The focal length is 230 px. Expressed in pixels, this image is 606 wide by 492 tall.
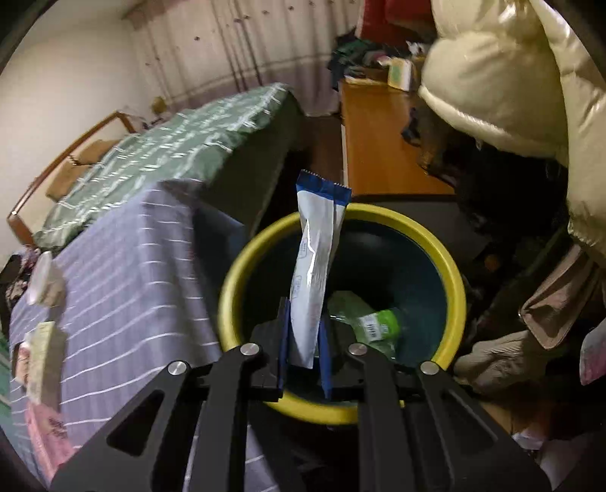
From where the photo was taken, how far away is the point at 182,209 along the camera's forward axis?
0.302 m

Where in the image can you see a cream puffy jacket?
(511, 75)

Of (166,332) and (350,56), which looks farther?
(350,56)

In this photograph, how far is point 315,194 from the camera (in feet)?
0.423

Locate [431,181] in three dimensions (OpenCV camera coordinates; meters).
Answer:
(0.313, -0.157, 0.475)

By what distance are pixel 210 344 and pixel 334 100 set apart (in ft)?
9.366

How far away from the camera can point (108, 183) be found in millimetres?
1104

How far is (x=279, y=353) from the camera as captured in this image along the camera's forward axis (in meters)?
0.077

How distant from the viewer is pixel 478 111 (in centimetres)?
15.2

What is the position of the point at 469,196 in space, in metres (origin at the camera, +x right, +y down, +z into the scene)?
(0.241, -0.073, 0.263)

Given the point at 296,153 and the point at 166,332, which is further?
the point at 296,153

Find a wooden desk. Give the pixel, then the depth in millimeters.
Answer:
(378, 144), 635 millimeters

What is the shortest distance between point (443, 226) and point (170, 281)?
22.34 inches

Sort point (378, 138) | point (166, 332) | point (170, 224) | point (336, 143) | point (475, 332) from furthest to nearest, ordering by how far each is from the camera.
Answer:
point (336, 143) → point (378, 138) → point (475, 332) → point (170, 224) → point (166, 332)

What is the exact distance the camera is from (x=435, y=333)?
19.6 centimetres

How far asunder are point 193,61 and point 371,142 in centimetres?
291.7

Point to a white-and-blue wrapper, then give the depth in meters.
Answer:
(315, 265), 0.113 meters

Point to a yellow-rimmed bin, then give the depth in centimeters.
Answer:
(456,288), 18.1 centimeters

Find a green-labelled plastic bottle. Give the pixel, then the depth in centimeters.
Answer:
(375, 321), 30.8 centimeters

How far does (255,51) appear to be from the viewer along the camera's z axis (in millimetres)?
1953

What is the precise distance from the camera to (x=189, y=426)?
4.7 cm

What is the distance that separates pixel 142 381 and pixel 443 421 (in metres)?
0.193
